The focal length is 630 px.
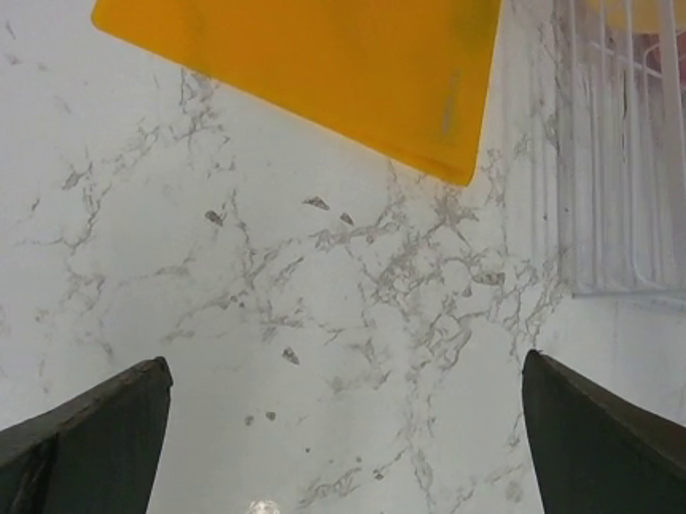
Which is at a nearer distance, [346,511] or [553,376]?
[553,376]

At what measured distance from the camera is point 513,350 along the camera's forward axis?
1.317 feet

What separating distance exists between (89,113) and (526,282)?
0.940 feet

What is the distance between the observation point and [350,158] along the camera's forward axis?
1.271 ft

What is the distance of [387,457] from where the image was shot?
1.136 feet

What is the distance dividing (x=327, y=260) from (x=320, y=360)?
0.191ft

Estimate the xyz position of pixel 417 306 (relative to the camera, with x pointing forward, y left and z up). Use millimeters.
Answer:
(380, -46, -30)

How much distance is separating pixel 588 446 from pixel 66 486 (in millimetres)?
85

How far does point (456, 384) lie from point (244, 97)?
0.695ft

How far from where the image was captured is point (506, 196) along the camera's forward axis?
43.3 centimetres

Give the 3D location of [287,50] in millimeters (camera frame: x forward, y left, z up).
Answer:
(386, 34, 125)

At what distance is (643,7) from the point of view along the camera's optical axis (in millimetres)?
422

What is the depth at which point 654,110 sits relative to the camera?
526 millimetres

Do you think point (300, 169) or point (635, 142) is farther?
point (635, 142)

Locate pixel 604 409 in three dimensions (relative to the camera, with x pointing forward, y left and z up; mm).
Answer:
(103, -44, -26)

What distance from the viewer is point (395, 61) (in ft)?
1.358

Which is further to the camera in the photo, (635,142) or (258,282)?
(635,142)

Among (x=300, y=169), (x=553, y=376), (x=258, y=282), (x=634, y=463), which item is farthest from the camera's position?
(x=300, y=169)

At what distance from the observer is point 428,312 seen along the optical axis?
382mm

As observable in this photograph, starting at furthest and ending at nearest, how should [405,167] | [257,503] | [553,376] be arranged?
1. [405,167]
2. [257,503]
3. [553,376]

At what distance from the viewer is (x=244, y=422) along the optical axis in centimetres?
31.8

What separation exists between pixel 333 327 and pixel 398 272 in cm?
5.7

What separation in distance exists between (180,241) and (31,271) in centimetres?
7.3
